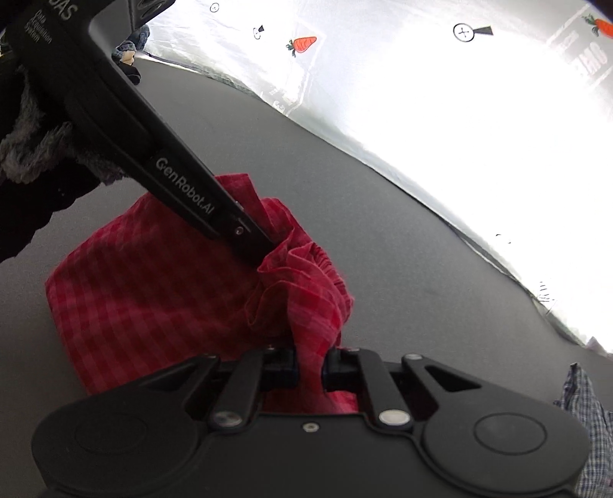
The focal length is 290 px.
how far the spot at pixel (188, 136) from the spot at pixel (297, 22)
Give it in inches.
11.0 inches
Is the spot at pixel (465, 61) further back in the scene than the spot at pixel (188, 136)? (yes/no)
No
I want to know how far the spot at pixel (297, 22) is from the camera. Give it in inches.
14.2 inches
What distance separates the spot at pixel (439, 302) from the camera, in inches?
12.6 inches
Depth reading at the spot at pixel (242, 171), in inches?
13.9 inches
Need depth of the spot at pixel (348, 34) from the camera. Give it in inches.
13.0 inches
